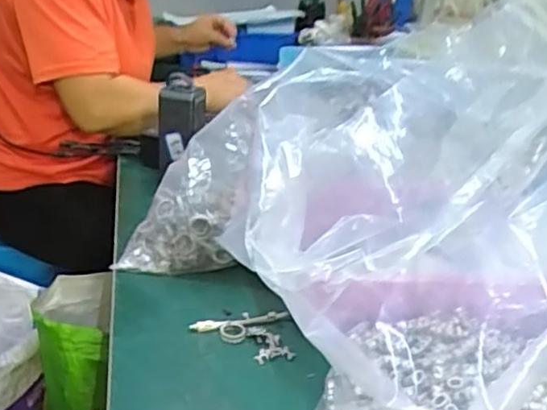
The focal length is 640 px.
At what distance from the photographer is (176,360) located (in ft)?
1.716

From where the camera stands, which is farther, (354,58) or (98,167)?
(98,167)

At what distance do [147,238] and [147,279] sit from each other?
4.5cm

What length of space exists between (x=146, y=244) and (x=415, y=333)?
0.297 meters

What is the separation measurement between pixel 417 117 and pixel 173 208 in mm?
270

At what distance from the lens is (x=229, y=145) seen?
651 mm

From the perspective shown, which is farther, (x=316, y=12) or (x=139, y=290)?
(x=316, y=12)

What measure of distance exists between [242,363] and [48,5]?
0.522 m

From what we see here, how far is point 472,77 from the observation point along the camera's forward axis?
50.1 cm

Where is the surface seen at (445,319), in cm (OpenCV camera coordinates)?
(14.4, 9.7, 53.2)

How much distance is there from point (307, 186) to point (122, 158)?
542 millimetres

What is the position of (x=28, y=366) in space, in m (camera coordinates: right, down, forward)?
(-0.315, 0.207, 0.787)

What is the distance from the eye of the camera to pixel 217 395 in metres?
0.485

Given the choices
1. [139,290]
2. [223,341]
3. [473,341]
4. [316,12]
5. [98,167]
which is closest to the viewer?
[473,341]

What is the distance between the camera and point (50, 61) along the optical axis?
90.7cm

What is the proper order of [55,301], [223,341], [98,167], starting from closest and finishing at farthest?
[223,341], [55,301], [98,167]

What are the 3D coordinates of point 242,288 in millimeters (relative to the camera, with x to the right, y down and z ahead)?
(-31, 85, 631)

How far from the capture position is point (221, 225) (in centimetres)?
63.1

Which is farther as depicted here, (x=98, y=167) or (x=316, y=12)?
(x=316, y=12)

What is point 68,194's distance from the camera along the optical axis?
109.3 centimetres

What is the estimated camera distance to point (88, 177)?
42.94 inches

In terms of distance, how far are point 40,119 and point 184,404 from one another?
0.717m

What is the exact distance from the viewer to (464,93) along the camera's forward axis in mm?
509
